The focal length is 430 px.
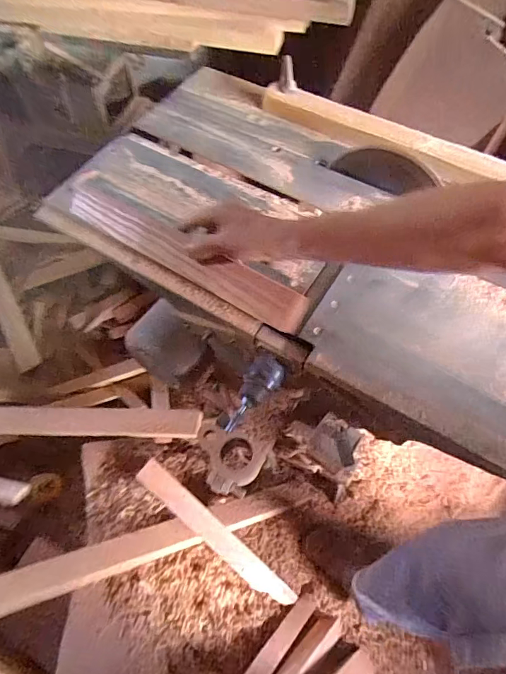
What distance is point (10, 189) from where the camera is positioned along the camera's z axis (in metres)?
1.801

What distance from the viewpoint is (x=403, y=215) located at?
16.42 inches

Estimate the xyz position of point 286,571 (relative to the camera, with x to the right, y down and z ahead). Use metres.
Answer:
(0.080, 0.556, 1.013)

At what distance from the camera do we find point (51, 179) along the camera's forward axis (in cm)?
163.4

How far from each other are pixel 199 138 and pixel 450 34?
1.806 ft

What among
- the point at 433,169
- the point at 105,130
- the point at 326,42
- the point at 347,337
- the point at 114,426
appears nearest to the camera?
the point at 347,337

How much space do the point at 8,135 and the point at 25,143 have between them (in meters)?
0.064

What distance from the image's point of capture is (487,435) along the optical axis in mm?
533

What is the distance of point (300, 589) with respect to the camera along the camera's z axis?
3.307ft

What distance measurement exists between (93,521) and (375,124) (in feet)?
3.149

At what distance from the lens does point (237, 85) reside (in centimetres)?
88.2

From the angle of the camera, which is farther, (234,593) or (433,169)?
(234,593)

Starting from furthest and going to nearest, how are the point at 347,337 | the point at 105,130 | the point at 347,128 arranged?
the point at 105,130 > the point at 347,128 > the point at 347,337

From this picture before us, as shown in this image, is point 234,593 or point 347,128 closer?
point 347,128

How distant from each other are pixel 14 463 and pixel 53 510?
0.532 feet

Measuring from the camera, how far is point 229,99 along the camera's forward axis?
861mm

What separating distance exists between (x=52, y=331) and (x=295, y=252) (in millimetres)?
1193

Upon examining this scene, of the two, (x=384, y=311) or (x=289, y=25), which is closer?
(x=384, y=311)

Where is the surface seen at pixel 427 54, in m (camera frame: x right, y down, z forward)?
(0.360, -0.584, 0.881)

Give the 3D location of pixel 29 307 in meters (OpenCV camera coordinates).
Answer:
(-0.780, -0.102, 1.489)

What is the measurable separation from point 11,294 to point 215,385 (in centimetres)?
100.1

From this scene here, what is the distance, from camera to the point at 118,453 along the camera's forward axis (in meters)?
1.054

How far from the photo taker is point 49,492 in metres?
1.153
